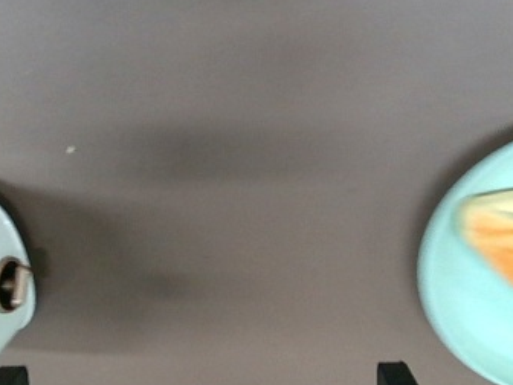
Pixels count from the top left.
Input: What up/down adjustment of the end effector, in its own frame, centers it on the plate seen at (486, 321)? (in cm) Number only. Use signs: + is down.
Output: 8.3
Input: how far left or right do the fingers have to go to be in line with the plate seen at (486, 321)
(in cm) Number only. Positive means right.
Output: 16.6
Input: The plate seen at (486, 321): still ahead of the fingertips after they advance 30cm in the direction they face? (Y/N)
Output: N
